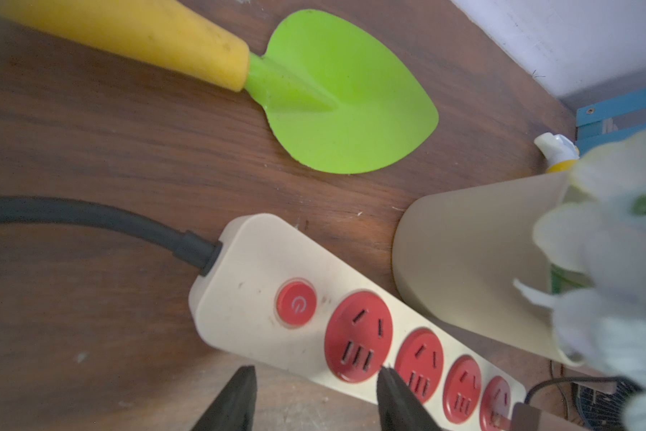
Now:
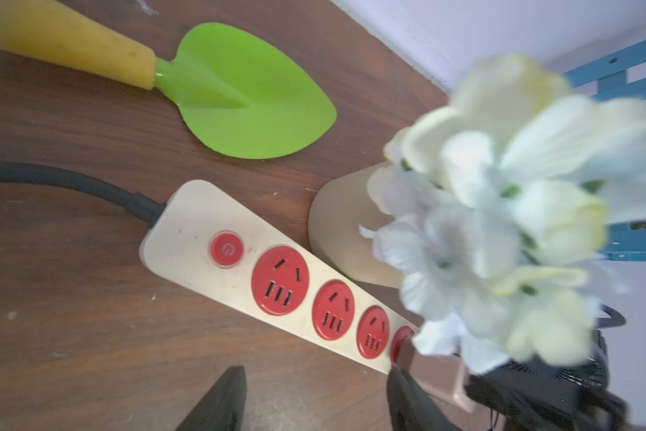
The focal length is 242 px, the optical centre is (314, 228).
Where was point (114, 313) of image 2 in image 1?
[184, 356]
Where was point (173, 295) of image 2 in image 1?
hidden
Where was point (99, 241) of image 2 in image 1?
[173, 270]
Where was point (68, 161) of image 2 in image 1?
[147, 176]
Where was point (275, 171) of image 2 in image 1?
[361, 188]
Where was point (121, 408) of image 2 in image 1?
out of view
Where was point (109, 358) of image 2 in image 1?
[177, 410]
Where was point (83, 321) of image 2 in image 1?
[153, 365]
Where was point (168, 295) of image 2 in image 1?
hidden
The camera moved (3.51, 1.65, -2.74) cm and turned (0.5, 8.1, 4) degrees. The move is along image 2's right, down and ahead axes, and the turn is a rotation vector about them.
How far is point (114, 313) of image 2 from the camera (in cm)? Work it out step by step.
Match in image 1: (184, 356)
Lens distortion: small, but non-square pixels can throw off triangulation
Depth ≈ 12.2 cm
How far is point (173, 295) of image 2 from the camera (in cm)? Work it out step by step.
Match in image 1: hidden, so can't triangulate
Depth ≈ 13.9 cm
